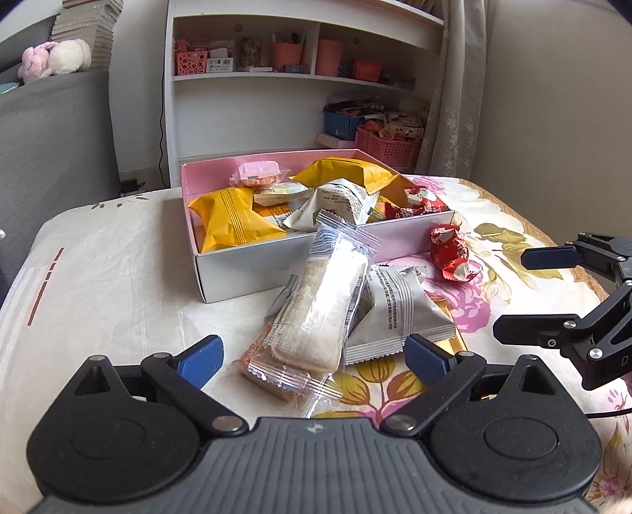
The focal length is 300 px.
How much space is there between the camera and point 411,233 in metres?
0.27

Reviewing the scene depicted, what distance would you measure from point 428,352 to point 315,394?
0.238ft

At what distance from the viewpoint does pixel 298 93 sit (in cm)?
107.5

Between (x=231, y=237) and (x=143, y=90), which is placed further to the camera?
(x=143, y=90)

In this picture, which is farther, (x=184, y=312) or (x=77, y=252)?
(x=77, y=252)

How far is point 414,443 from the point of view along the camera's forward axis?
0.05m

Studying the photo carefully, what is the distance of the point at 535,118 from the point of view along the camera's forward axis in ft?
2.13

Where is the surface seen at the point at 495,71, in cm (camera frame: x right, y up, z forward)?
(64.5, 69.5, 71.0)

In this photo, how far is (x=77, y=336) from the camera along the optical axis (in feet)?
0.54

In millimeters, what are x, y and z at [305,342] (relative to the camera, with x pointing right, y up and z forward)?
(-4, -39, 152)

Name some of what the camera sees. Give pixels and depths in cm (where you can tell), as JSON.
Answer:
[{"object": "clear-wrapped wafer bar", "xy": [322, 305]}, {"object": "pink box", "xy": [277, 269], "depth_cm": 22.3}]

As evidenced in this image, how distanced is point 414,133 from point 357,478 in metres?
1.07

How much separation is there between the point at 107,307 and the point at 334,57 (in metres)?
1.08

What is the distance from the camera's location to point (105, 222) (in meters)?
0.28

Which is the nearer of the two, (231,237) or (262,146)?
(231,237)

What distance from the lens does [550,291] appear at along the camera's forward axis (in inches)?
10.61

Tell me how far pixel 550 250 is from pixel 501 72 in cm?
95.9

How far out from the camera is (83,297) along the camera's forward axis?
0.637ft
